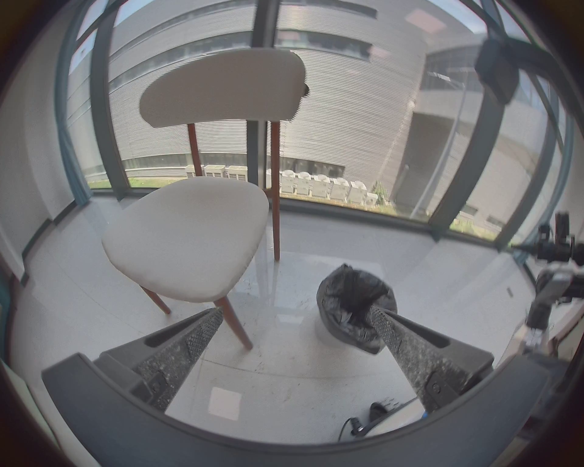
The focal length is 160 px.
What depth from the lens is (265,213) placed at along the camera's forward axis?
0.359 meters

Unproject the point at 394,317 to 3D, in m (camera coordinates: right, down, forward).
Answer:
(0.054, 0.044, 0.069)

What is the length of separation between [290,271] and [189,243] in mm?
545

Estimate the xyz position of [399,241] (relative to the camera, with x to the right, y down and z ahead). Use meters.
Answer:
(0.752, 0.053, 0.983)

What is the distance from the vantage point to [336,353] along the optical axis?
1.580 ft

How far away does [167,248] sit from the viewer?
0.230m

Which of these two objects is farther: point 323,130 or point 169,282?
point 323,130

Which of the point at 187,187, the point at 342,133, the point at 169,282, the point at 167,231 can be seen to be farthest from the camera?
the point at 342,133

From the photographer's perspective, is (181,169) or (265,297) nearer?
(265,297)

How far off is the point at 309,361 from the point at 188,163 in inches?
54.35

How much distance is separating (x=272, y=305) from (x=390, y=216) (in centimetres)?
106.8

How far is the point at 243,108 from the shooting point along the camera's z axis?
0.281 m

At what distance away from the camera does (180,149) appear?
35.90 inches

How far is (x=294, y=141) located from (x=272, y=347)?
1032mm

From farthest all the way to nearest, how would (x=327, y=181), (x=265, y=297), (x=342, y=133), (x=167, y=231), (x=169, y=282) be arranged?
(x=327, y=181) → (x=342, y=133) → (x=265, y=297) → (x=167, y=231) → (x=169, y=282)

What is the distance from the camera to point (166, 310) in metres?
0.484

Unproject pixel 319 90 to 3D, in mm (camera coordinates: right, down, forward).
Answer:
(145, -769, 661)

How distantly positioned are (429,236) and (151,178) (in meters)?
2.469

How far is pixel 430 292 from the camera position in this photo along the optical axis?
0.686 metres

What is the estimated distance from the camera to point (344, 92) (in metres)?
0.652

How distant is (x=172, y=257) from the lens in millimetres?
219

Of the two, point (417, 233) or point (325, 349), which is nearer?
point (325, 349)

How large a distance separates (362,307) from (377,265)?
0.424 m
